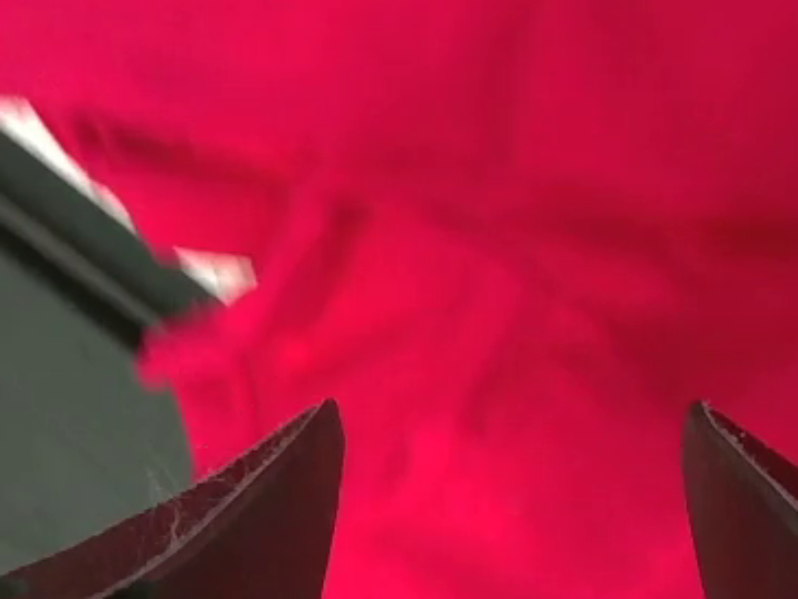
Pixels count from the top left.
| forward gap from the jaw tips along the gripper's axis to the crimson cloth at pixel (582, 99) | 0.067m. |
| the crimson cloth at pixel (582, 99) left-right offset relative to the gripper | 0.016m to the right. |
